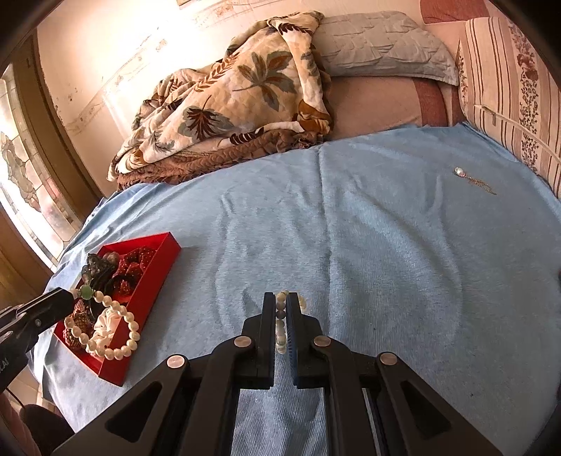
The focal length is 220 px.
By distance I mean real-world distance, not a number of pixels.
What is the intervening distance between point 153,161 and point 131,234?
0.257 metres

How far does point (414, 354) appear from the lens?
0.127 meters

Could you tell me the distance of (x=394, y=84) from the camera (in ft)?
1.193

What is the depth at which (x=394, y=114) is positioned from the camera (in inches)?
16.17

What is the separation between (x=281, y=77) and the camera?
1.245 feet

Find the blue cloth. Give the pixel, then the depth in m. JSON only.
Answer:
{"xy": [386, 246], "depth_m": 0.211}

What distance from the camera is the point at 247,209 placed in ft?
1.120

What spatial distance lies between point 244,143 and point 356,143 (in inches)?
10.40

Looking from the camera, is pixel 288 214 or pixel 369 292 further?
pixel 288 214

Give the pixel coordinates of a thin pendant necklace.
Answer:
(473,181)

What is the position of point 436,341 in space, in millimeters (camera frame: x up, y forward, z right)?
(-80, 125, 129)

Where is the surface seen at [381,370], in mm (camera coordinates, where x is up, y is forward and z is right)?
(-45, 59, 37)

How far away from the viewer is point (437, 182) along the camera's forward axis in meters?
0.247

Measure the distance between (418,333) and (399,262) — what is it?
7.7 centimetres

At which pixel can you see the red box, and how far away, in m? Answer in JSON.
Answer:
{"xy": [146, 308], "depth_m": 0.238}

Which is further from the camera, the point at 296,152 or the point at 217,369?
the point at 296,152

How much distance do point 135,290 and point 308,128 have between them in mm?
470

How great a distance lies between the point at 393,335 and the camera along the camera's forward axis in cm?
14.6

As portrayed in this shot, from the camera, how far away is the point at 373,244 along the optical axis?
0.718ft

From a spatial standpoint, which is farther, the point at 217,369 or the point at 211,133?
the point at 211,133
